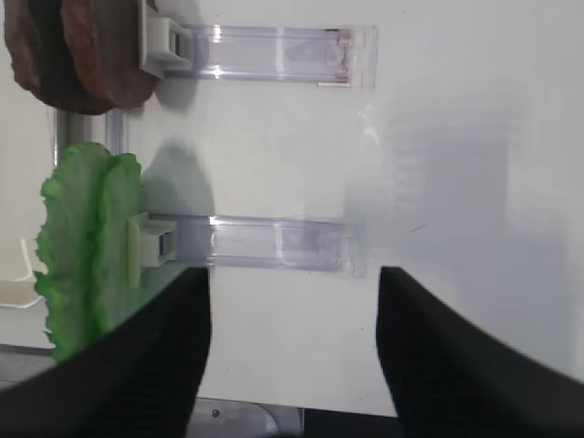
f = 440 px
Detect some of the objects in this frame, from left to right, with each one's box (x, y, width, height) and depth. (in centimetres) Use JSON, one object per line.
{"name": "brown toy meat", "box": [5, 0, 107, 115], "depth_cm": 22.1}
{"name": "green toy lettuce", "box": [36, 142, 105, 219], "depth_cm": 21.7}
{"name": "brown toy meat", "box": [62, 0, 96, 109], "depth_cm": 21.6}
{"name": "white plastic clip", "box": [129, 213, 48, 74], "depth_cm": 26.9}
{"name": "white plastic clip", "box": [139, 0, 55, 78], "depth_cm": 25.6}
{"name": "clear plastic rail", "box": [139, 0, 239, 89], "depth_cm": 28.9}
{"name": "clear plastic rail", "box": [151, 214, 212, 62], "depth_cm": 30.6}

